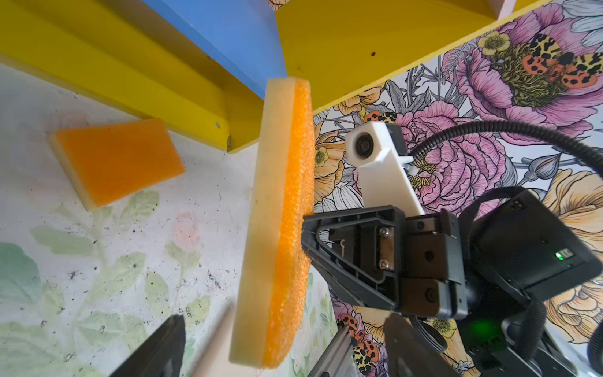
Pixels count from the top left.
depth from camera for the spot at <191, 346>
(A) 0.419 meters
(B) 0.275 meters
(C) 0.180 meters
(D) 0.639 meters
(B) 0.275 meters
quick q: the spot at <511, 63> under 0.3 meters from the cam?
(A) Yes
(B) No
(B) No
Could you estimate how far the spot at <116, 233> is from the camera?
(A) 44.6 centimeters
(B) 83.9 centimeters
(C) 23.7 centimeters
(C) 23.7 centimeters
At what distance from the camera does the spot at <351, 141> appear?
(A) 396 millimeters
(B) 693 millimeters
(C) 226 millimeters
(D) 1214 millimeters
(C) 226 millimeters
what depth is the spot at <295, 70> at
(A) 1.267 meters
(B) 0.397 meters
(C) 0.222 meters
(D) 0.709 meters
(B) 0.397 meters
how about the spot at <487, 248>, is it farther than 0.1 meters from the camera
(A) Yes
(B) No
(A) Yes
